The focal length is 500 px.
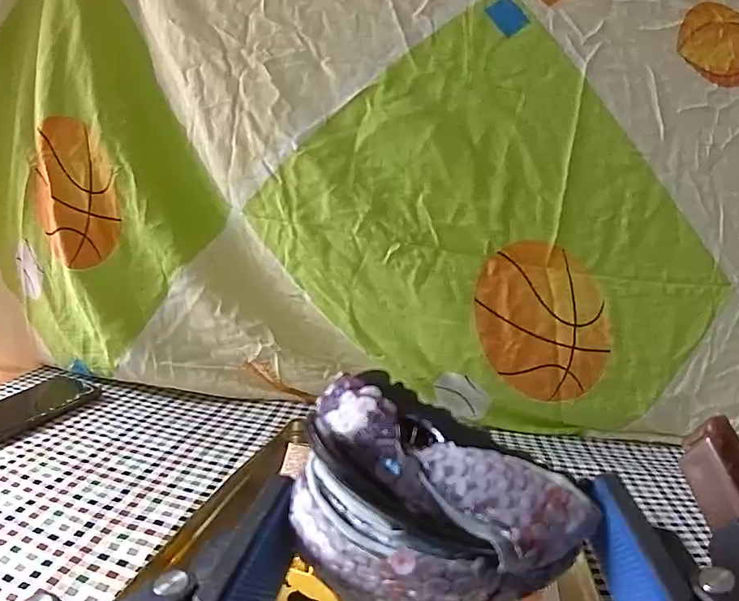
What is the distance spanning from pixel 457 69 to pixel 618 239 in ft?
0.772

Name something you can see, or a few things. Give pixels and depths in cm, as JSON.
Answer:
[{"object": "basketball-print sheet", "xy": [458, 124], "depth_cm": 44.8}, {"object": "comb", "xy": [726, 465], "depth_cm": 12.0}, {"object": "purple sequinned hair clip", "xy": [458, 530], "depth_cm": 8.6}, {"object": "dark phone", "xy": [27, 408], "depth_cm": 39.0}]

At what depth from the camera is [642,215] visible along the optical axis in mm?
454

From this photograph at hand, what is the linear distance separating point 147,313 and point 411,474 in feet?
1.528

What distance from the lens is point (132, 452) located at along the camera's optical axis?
36.7 cm

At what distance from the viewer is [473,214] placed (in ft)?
1.506

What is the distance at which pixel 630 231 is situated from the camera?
456mm

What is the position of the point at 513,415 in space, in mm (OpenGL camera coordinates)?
(153, -122, -502)

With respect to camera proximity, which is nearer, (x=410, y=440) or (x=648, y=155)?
(x=410, y=440)

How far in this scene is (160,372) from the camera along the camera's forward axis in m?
0.494

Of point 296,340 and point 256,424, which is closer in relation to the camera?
point 256,424

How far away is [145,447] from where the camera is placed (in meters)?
0.381

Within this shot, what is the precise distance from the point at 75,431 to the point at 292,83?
1.235 ft

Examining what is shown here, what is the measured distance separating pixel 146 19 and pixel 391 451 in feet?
1.803

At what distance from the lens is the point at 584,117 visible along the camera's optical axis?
1.457 feet

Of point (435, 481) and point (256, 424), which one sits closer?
point (435, 481)

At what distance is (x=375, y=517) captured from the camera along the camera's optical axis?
0.283ft

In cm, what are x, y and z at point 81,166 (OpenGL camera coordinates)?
(-31.6, 15.0, -46.1)
